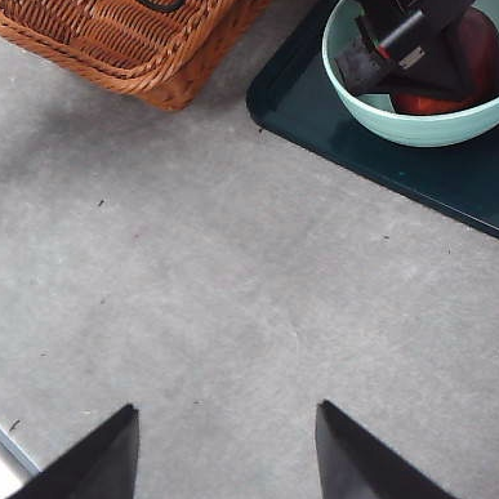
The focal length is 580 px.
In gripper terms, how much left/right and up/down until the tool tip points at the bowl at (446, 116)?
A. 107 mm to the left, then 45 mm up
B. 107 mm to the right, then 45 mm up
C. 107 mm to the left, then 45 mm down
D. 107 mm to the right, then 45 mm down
B
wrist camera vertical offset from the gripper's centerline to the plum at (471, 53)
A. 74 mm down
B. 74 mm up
B
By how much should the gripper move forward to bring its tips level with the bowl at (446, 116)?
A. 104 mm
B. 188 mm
B
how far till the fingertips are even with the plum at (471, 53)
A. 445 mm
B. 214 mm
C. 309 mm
B
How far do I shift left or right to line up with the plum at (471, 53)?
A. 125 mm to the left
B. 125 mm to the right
B
